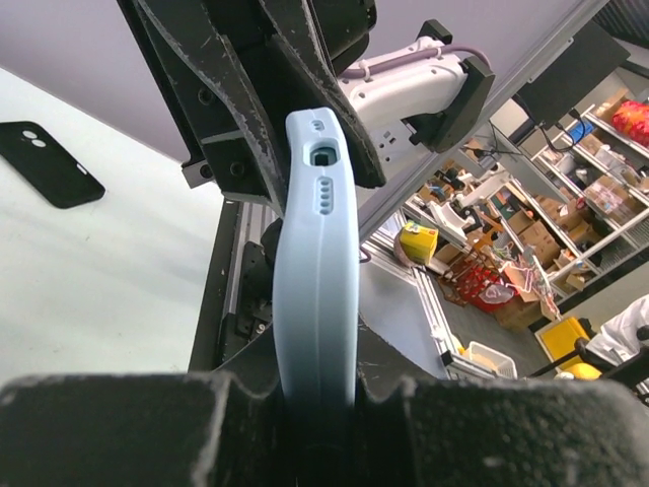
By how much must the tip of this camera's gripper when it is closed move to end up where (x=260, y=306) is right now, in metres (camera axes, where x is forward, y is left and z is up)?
(0.450, 0.101, -0.074)

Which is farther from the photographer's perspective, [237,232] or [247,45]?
[237,232]

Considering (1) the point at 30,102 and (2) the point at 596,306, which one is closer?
(1) the point at 30,102

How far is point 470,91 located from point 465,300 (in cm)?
329.4

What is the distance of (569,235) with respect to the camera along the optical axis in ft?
12.90

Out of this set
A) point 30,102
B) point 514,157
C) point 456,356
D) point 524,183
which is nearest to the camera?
point 30,102

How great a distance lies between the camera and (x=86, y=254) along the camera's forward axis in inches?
19.00

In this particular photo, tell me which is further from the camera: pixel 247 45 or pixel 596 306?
pixel 596 306

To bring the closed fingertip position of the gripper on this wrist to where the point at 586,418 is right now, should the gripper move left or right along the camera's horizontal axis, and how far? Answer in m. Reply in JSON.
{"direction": "right", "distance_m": 0.023}

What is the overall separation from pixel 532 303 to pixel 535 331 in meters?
0.77

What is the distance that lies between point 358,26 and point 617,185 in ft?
14.36

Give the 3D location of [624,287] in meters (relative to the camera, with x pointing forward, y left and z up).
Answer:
(3.742, -2.827, -0.395)

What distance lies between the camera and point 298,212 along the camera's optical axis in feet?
0.23

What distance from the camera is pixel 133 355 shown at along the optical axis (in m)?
0.43

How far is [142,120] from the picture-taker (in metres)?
0.75

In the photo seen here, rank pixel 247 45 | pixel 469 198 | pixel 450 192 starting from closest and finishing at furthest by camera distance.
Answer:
pixel 247 45 → pixel 469 198 → pixel 450 192

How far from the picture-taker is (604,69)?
0.83 m

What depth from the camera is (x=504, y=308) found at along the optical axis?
3.66 m

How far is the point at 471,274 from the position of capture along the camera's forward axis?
3377mm

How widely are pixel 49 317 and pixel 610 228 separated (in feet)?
14.59

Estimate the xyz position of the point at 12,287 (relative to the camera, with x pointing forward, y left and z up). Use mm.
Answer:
(402, 324, -42)

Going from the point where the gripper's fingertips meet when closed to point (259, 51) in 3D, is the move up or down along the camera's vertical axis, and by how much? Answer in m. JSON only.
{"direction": "up", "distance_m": 0.082}

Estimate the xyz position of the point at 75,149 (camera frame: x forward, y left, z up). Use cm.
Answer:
(58.9, 37.9, 14.5)

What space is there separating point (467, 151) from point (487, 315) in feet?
9.79

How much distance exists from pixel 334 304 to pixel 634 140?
4.78 metres

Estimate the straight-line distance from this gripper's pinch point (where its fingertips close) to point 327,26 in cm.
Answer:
16.4

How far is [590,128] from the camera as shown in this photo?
4.10 metres
